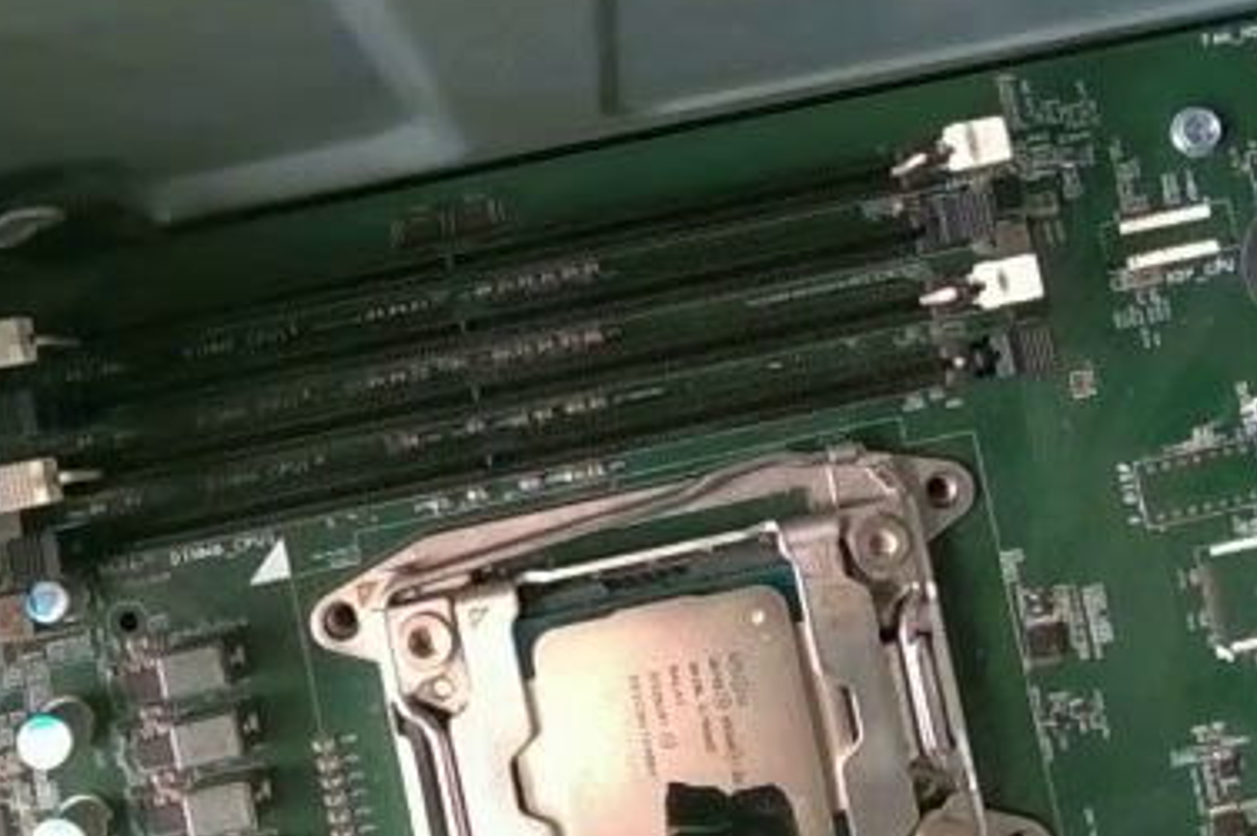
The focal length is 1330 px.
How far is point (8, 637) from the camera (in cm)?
19.9
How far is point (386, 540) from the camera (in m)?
0.202
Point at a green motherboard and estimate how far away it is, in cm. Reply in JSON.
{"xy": [1155, 299], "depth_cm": 20.8}
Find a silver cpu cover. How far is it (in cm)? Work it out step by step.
Position in the image: (543, 720)
Endpoints: (409, 793), (951, 674)
Span in the image = sqrt((951 - 409)^2 + (793 - 674)^2) = 555 px
Physical span ≈ 8.2 cm
Depth = focal length * physical span / span in the image = 1330 * 8.2 / 555 = 19.7 cm
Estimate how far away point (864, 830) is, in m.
0.194
